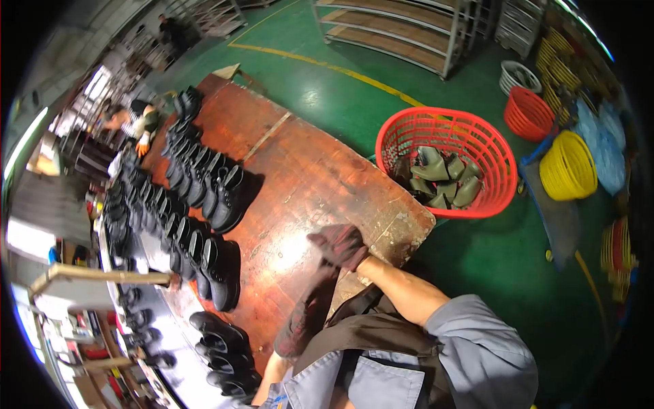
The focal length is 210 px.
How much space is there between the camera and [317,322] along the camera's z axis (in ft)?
1.203

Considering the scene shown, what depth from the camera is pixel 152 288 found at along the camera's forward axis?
858 mm

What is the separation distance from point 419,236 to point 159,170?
149.7cm

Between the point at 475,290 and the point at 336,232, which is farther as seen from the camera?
the point at 475,290

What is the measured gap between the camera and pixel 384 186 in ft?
2.314

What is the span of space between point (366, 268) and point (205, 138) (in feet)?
3.588

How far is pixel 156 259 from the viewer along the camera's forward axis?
905 millimetres

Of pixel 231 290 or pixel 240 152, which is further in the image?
pixel 240 152

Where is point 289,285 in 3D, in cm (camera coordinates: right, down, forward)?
(-12.6, 27.3, 69.7)

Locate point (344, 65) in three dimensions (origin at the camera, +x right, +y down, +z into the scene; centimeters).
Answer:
(20.7, -150.0, 183.9)

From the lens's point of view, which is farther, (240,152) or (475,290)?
(475,290)

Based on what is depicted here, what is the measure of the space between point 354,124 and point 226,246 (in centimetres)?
147.4

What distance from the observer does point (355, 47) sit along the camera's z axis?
1763mm

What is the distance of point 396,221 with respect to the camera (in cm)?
66.5

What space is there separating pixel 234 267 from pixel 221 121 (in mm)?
794

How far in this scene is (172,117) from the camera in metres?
1.163

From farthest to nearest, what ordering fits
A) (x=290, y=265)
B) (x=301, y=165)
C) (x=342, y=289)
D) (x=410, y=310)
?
(x=301, y=165), (x=290, y=265), (x=342, y=289), (x=410, y=310)

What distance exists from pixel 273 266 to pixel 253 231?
0.520 ft

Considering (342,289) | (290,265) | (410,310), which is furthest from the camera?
(290,265)

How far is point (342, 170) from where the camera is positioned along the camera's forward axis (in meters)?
0.755

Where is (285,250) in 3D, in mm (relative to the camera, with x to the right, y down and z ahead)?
(-140, 150, 728)

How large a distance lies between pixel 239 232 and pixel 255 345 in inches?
18.14

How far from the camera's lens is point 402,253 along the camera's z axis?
640 mm
